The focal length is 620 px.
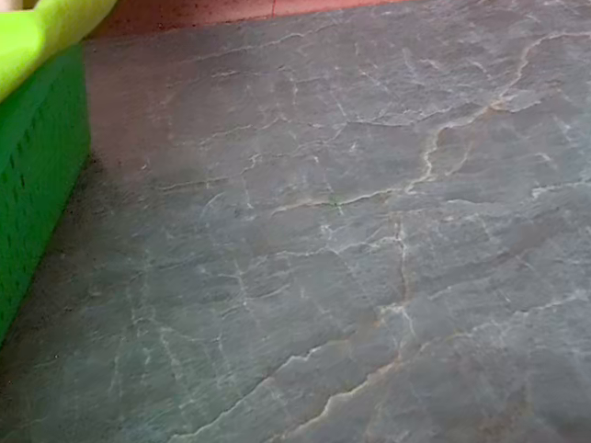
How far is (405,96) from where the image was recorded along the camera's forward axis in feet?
1.156

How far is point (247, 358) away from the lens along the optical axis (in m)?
0.251

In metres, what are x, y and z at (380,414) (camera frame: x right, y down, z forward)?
(0.031, 0.062, 0.229)

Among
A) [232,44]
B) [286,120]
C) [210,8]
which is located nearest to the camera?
[286,120]

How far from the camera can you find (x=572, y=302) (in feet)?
0.821

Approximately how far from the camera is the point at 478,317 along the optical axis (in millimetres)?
251

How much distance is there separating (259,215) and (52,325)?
99 mm

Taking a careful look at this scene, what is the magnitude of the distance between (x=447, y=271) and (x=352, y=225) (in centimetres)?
4.8

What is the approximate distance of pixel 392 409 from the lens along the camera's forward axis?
0.230 m

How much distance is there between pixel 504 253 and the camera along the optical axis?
0.884 ft

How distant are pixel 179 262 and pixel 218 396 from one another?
0.219ft

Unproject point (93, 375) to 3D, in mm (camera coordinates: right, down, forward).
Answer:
(-78, 54, 254)

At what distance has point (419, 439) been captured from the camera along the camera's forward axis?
0.727ft

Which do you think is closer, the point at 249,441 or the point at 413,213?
the point at 249,441

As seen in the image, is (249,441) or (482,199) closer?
(249,441)

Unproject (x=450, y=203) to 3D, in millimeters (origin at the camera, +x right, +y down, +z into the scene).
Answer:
(74, -9, 293)

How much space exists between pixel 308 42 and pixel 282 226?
0.518 feet

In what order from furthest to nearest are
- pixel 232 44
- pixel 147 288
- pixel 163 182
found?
pixel 232 44 → pixel 163 182 → pixel 147 288

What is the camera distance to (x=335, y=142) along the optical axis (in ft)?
1.083

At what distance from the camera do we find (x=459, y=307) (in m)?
0.254

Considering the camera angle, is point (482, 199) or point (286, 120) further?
point (286, 120)

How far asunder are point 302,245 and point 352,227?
0.96 inches

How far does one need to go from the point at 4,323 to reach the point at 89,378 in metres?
0.040
